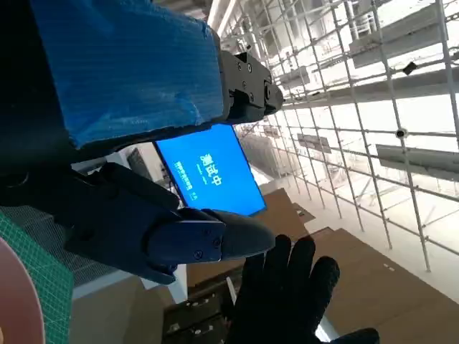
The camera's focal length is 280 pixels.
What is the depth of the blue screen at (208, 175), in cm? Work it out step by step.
Actual size ~ 33.5 cm
Edges: (176, 189), (246, 160)
Size in pixels = sqrt((246 - 176)**2 + (189 - 160)**2) = 76 px
Depth = focal length * actual size / size in pixels = 280 * 33.5 / 76 = 123.4 cm
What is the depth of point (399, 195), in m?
3.373
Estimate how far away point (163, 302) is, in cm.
325.6
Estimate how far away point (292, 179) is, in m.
5.565
